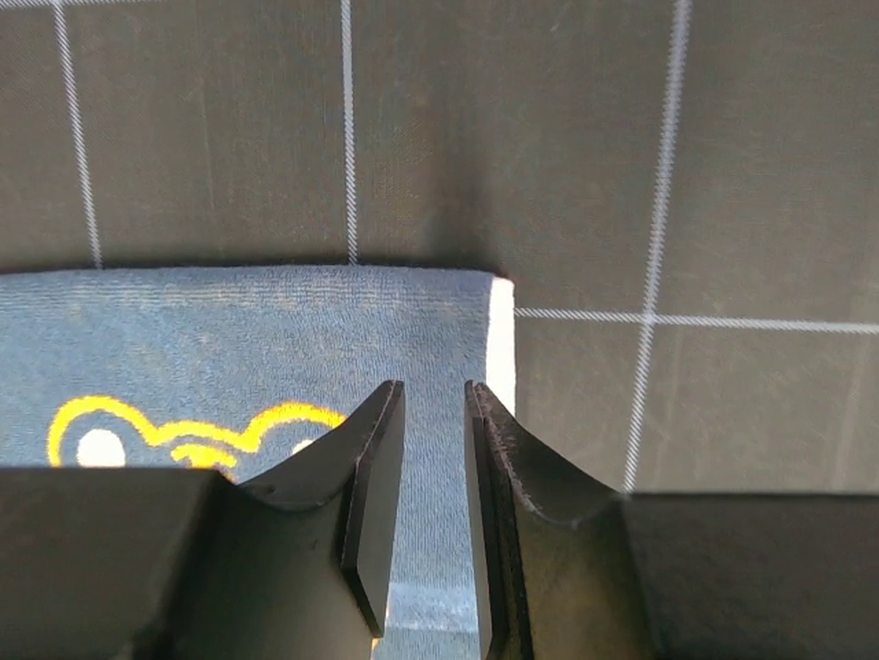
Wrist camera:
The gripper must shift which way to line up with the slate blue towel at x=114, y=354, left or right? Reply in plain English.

Relative to the end effector, the slate blue towel at x=114, y=354 falls on the left.

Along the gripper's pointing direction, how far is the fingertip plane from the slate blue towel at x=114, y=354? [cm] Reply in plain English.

The remaining forward travel before the fingers are even with the slate blue towel at x=114, y=354 is 4.8 cm.

